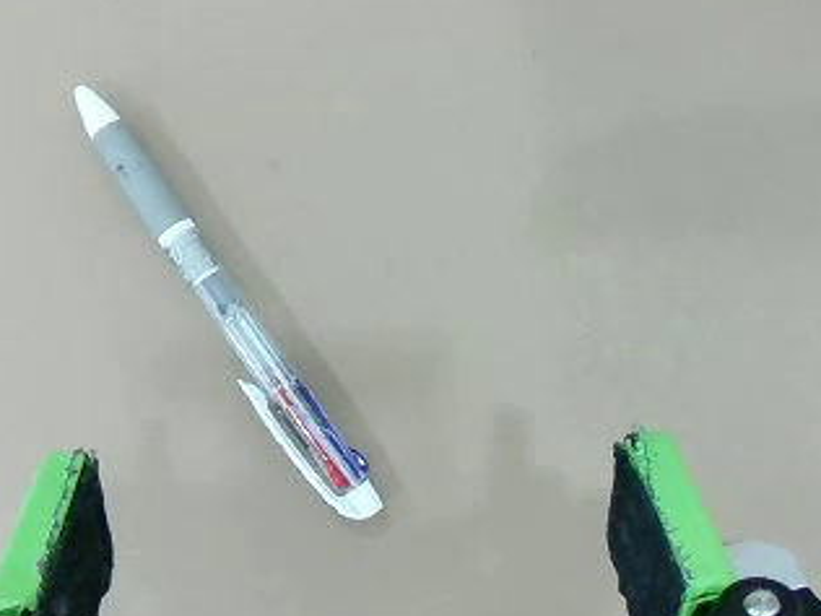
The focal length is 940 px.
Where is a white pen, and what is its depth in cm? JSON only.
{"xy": [227, 313], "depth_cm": 24.3}
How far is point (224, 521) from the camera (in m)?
0.24
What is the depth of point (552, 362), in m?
0.24
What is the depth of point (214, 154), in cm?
25.6
